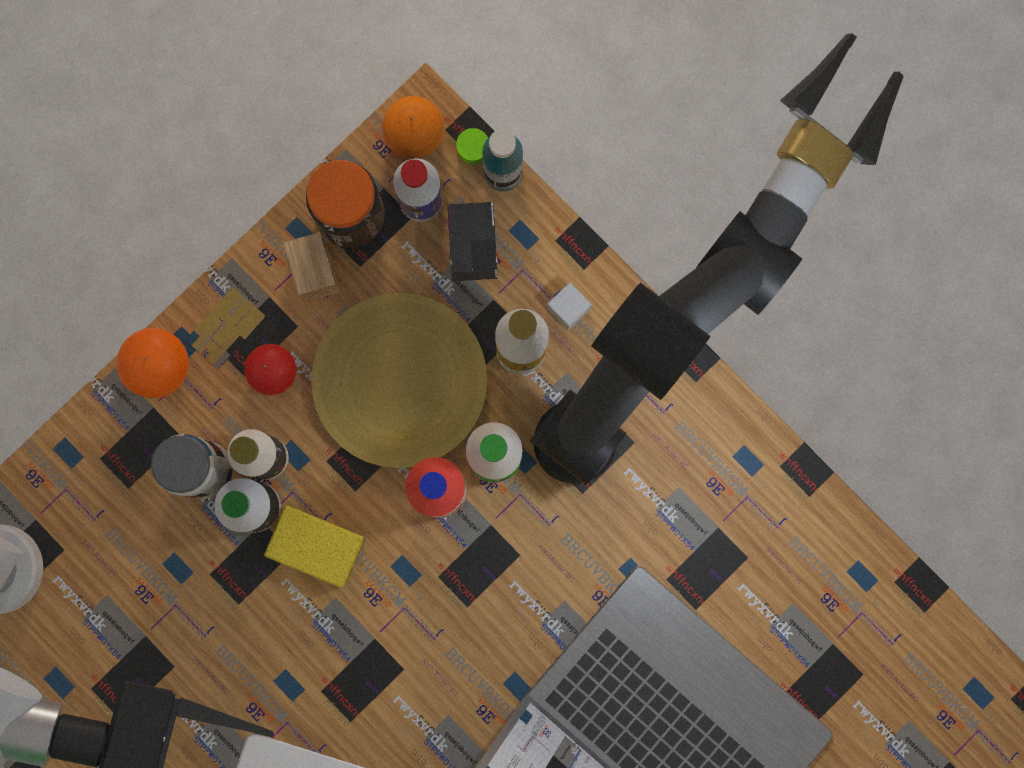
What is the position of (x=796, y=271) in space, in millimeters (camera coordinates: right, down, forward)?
(496, -196, 2707)

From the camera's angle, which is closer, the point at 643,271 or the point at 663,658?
the point at 663,658

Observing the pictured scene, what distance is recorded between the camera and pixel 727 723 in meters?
1.824

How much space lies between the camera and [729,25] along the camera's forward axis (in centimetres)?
275.0

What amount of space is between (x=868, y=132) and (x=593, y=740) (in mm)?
762

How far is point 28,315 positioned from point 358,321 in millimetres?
1056

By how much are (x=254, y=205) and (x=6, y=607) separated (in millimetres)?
1079

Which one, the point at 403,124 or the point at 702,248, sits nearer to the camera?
the point at 403,124

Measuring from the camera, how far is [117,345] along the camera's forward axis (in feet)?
8.833

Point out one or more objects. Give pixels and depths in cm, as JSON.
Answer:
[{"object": "bottle", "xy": [418, 190], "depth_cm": 177.3}]

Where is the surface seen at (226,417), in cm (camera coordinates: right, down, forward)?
(-34.4, 4.0, 187.1)

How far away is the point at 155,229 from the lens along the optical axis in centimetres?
271.3

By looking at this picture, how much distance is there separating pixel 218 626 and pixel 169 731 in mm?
340

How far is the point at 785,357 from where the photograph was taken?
2692 mm

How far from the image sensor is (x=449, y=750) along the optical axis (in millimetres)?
1833

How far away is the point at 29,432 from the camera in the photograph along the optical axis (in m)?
2.677

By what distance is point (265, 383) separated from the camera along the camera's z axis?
71.80 inches
